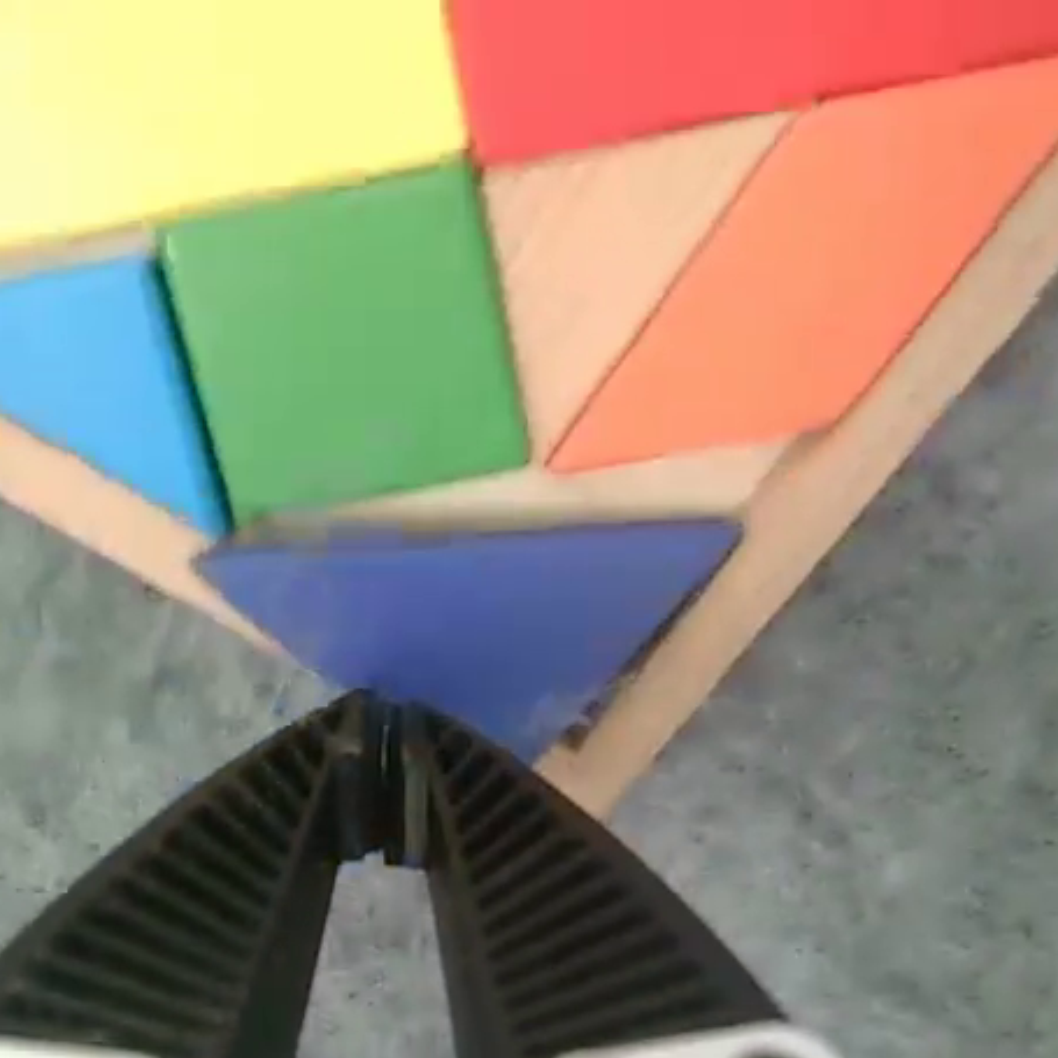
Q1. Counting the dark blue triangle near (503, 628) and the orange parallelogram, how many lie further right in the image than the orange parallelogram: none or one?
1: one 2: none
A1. 2: none

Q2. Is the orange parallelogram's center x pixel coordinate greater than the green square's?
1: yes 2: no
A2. 1: yes

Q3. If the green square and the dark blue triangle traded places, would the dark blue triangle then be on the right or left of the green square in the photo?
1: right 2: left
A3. 2: left

